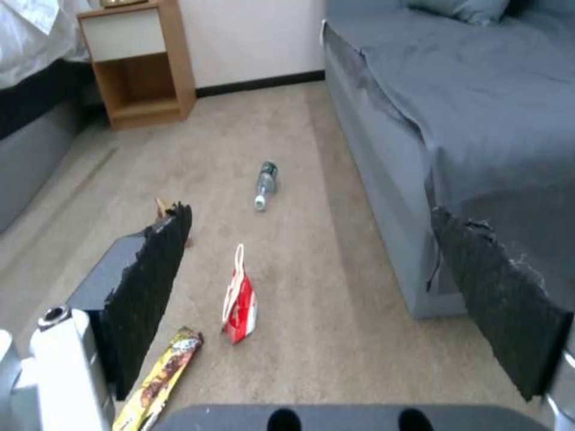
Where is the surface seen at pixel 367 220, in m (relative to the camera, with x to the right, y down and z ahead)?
(0.239, 0.008, 0.871)

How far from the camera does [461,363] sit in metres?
0.55

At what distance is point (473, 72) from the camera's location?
2.110ft

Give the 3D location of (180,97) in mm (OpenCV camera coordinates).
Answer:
(-586, -491, 1580)

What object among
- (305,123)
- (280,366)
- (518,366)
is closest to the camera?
(518,366)

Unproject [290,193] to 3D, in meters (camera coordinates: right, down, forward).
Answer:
(0.010, -0.062, 1.008)

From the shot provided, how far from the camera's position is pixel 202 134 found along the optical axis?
1440 millimetres

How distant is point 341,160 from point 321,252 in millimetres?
433

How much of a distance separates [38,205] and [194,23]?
1.10 m

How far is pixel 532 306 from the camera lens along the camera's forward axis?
75 millimetres

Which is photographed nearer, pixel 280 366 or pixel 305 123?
pixel 280 366

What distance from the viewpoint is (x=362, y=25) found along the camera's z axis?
116.9 centimetres

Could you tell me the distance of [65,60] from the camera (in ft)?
4.46

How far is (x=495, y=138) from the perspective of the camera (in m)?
0.42

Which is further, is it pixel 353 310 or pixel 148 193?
pixel 148 193

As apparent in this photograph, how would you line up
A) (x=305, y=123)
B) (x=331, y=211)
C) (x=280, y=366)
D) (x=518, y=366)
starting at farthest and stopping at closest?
(x=305, y=123) → (x=331, y=211) → (x=280, y=366) → (x=518, y=366)

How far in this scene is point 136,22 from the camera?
1.38 meters

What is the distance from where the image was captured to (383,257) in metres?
0.76

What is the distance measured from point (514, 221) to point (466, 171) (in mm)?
104

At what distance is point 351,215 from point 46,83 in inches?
53.68

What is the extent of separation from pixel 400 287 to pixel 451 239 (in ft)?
2.00

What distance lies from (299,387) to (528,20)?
1.15 metres

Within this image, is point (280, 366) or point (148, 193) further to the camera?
point (148, 193)
